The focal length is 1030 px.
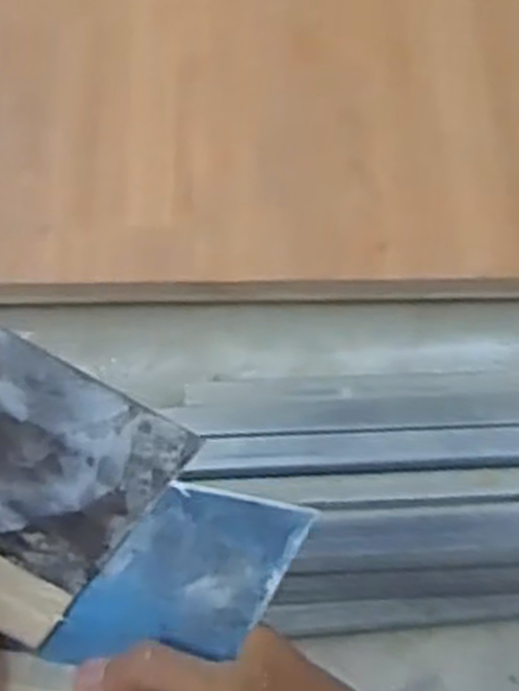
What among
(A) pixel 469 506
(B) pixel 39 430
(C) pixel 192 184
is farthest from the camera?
(C) pixel 192 184

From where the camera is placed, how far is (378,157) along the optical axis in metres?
1.941

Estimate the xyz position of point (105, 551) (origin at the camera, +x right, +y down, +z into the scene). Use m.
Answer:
(-0.059, 0.079, 0.392)

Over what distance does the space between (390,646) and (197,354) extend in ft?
2.071

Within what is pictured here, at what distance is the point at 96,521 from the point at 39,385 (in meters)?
0.056

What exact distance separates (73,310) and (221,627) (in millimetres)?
1475

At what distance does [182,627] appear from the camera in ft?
1.268

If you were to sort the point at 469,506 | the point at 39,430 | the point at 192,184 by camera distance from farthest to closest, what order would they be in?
the point at 192,184
the point at 469,506
the point at 39,430

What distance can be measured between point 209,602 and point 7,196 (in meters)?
1.505

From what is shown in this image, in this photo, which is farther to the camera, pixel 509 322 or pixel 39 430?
pixel 509 322

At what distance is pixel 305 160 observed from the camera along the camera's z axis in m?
1.906

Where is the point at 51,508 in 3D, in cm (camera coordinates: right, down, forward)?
(-7.9, 6.2, 38.9)

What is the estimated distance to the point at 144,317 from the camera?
6.094 feet

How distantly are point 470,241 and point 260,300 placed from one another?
0.427 metres

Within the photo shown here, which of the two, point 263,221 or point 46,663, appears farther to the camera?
point 263,221

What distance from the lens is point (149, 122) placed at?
184.9 centimetres

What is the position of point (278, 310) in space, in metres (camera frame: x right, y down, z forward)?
(0.036, -0.065, 1.945)

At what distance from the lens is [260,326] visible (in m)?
1.938

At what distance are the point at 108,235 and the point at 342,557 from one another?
68.7cm

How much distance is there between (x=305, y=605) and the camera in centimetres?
157.6

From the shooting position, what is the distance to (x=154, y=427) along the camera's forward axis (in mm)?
391

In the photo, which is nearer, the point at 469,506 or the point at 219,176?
the point at 469,506

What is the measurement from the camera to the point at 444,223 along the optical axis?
1.988 meters
